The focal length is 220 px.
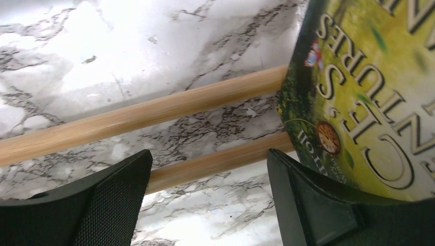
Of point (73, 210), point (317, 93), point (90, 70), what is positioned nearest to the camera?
point (73, 210)

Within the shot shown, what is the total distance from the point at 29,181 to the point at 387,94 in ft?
0.778

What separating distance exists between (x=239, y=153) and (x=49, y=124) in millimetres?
145

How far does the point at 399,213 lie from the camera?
0.046 metres

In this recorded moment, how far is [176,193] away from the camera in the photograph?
19.8 cm

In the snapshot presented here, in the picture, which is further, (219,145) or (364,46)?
(219,145)

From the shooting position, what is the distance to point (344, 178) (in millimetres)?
102

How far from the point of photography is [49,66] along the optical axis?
15.5cm

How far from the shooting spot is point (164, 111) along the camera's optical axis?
0.137 metres

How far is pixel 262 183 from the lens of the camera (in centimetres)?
20.8

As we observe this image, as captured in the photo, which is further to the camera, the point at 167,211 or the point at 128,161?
the point at 167,211

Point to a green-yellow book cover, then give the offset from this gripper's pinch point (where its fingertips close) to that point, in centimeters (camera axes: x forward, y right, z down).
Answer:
(369, 87), offset (-7.5, 5.8, -3.1)

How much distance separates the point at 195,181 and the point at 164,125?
0.058 m

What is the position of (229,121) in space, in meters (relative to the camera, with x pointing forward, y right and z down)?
(0.186, 0.008, -0.004)

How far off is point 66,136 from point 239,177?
13.6 cm

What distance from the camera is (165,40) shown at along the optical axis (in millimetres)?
162

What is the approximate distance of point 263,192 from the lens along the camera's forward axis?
0.210 meters

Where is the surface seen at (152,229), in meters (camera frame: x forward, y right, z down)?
(0.204, -0.062, 0.096)
